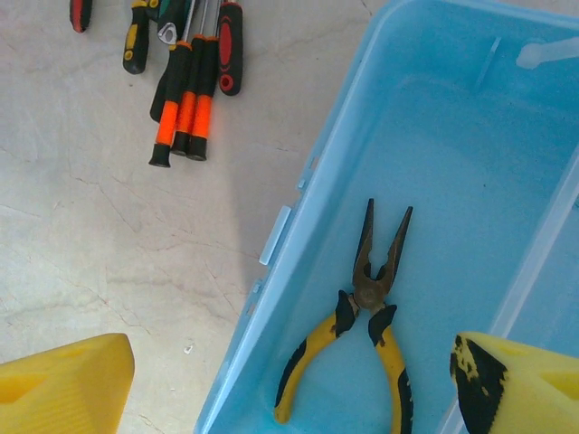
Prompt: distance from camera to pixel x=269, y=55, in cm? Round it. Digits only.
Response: 26

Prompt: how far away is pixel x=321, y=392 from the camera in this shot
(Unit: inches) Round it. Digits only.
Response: 9

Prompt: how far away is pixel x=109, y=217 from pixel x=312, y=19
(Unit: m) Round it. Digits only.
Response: 0.23

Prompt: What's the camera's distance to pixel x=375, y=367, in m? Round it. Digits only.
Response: 0.22

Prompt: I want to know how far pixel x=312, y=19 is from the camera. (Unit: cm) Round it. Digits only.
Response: 25

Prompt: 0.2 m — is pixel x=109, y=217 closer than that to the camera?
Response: No

